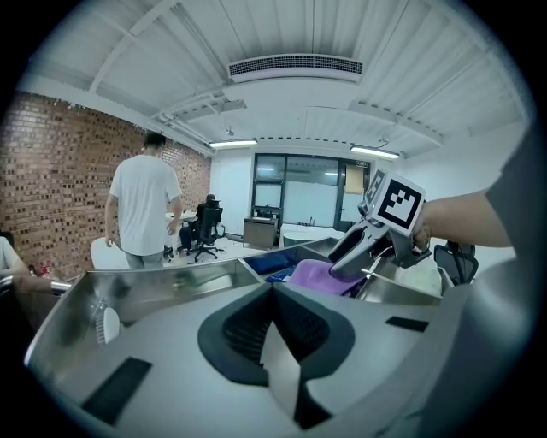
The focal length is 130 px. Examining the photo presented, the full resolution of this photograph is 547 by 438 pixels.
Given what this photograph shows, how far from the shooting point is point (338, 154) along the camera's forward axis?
372.3cm

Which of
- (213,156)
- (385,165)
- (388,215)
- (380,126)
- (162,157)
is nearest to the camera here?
(388,215)

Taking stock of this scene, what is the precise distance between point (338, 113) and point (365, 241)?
299.3cm

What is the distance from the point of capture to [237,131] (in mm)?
3130

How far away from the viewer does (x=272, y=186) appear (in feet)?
14.083

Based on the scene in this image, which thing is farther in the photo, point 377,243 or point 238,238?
point 238,238

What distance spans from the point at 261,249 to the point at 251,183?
220.7 centimetres

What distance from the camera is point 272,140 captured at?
146.08 inches

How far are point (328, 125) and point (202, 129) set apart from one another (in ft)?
10.651

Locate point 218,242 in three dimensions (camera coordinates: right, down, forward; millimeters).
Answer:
(-1733, 795, 3725)

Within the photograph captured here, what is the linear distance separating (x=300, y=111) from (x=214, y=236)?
3.227 metres

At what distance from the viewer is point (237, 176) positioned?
4.201m

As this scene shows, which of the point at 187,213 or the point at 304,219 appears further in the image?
the point at 304,219

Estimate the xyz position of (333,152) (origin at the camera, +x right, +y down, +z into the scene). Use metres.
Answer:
(1.908, -2.080, 3.741)

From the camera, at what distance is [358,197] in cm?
388.9

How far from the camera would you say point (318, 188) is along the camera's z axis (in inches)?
162.10

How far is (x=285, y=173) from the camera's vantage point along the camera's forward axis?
4.190 meters
